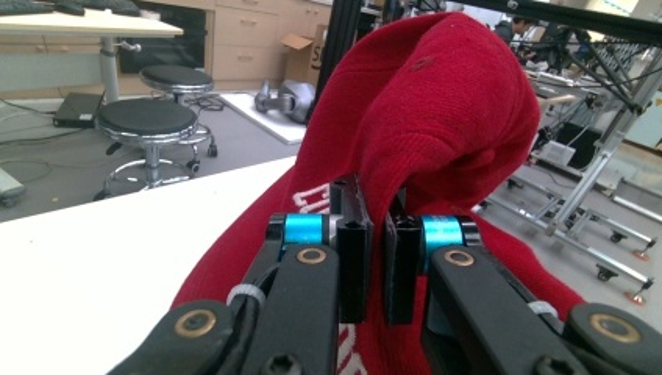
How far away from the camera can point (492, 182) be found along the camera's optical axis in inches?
5.71

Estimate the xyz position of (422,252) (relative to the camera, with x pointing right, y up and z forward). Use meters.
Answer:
(0.022, -0.016, 0.082)

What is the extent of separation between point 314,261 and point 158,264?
0.339m

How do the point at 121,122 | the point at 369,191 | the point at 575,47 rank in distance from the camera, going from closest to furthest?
the point at 369,191, the point at 121,122, the point at 575,47

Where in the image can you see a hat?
(422, 133)

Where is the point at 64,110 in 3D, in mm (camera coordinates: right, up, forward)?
(-1457, 424, 1837)

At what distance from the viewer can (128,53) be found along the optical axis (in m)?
2.211

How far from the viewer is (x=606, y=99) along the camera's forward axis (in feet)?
5.276

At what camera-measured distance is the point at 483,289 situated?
0.061 metres

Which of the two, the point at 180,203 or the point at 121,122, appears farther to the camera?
the point at 121,122

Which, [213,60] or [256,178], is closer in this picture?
[256,178]

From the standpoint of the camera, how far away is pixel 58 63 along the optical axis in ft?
4.925

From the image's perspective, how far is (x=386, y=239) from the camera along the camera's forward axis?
0.285 feet

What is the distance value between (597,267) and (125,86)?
3012 millimetres

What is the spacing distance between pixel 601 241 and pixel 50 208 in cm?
278.1

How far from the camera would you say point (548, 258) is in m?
1.718

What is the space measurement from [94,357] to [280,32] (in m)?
3.013

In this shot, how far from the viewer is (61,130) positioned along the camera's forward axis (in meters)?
1.741
